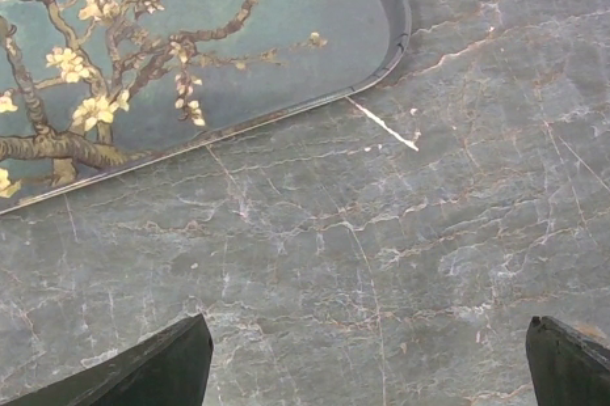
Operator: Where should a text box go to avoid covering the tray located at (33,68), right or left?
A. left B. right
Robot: B.
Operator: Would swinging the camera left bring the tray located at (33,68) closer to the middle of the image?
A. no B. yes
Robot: B.
